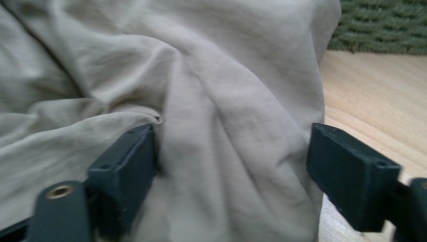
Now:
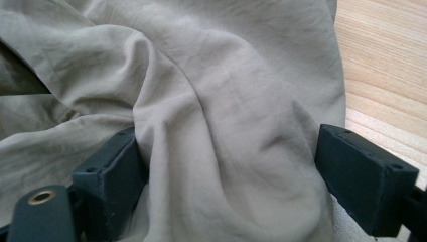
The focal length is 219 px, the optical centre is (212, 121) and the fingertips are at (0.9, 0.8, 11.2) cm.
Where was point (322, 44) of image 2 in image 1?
[313, 84]
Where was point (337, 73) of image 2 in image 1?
[320, 106]
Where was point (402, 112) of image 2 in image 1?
[366, 137]
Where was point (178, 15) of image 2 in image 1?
[202, 39]
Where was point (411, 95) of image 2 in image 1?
[373, 123]
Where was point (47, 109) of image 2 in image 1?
[78, 112]
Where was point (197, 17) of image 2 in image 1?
[217, 44]
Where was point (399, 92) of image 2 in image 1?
[365, 120]
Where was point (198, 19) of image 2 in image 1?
[218, 45]
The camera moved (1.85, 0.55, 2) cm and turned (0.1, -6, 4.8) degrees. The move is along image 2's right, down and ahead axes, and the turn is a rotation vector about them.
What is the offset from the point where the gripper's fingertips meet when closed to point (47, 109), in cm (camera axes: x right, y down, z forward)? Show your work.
Same point in image 1: (78, 112)
Lens distortion: small
With the camera's turn undone = (78, 112) rotated by (-0.1, 6, -4.8) degrees = (107, 123)
Parallax in x = 107 − 47 = 60 px
Pixels from centre = 107 − 212 = -105 px
Depth = (focal length × move right − pixels from centre × move ahead) / parallax = (219 × 1.85 − (-105) × 2) / 60 = (405.15 − (-210)) / 60 = 615.15 / 60 = 10.3 cm
Right of the camera = (x − centre x) × depth / focal length = (47 − 212) × 10.3 / 219 = -7.8 cm
Down from the camera = (y − centre y) × depth / focal length = (109 − 121) × 10.3 / 219 = -0.6 cm
From the fingertips = (right, down, depth) − fingertips = (-7.8, -0.6, 10.3) − (0.9, 0.8, 11.2) = (-8.7, -1.4, -0.9) cm
If I closed now, would that point be between the fingertips? no
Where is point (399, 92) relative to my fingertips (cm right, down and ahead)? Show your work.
Same point in image 1: (365, 120)
Lens distortion: small
With the camera's turn undone = (365, 120) rotated by (-0.1, 6, -4.8) degrees = (401, 105)
Parallax in y = 105 − 92 = 13 px
Pixels from centre = 105 − 121 = -16 px
Depth = (focal length × move down − pixels from centre × move ahead) / parallax = (219 × 0.55 − (-16) × 2) / 13 = (120.45 − (-32)) / 13 = 152.45 / 13 = 11.7 cm
Right of the camera = (x − centre x) × depth / focal length = (399 − 212) × 11.7 / 219 = 10.0 cm
Down from the camera = (y − centre y) × depth / focal length = (92 − 121) × 11.7 / 219 = -1.5 cm
From the fingertips = (right, down, depth) − fingertips = (10.0, -1.5, 11.7) − (0.9, 0.8, 11.2) = (9.1, -2.3, 0.5) cm
If I closed now, would that point be between the fingertips? no
